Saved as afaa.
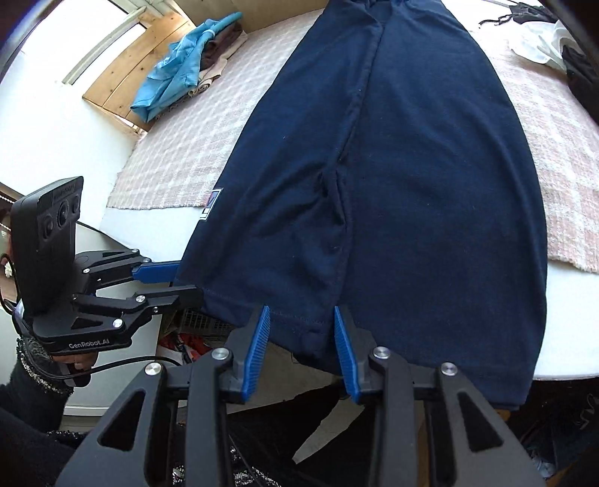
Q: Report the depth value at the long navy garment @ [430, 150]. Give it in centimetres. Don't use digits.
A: Eleven centimetres
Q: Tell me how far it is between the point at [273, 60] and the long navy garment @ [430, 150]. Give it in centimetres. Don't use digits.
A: Thirty-one centimetres
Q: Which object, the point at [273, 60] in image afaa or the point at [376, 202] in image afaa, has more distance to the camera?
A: The point at [273, 60] in image afaa
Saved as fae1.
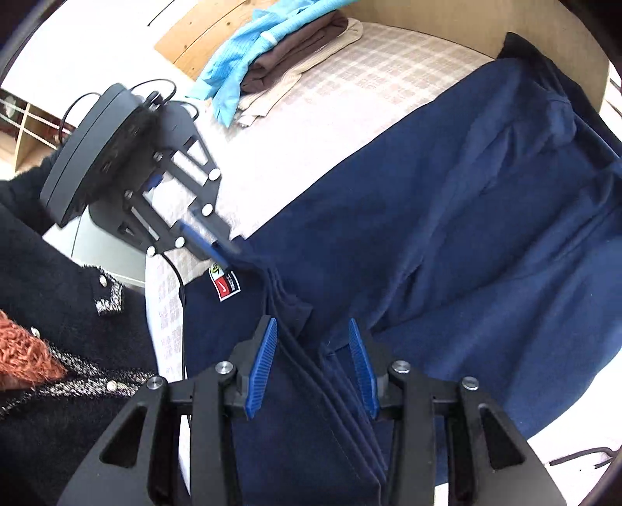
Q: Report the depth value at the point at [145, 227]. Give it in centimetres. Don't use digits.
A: Seventeen centimetres
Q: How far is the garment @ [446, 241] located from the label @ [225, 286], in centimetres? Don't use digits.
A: Twenty centimetres
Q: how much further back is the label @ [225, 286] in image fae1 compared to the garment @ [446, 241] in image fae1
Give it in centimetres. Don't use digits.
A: Ten centimetres
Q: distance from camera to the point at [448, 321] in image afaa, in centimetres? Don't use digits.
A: Nine centimetres
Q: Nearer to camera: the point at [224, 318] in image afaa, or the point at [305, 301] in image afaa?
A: The point at [305, 301] in image afaa
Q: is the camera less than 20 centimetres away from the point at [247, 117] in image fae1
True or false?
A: False
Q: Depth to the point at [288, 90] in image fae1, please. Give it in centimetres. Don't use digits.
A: Thirty-one centimetres
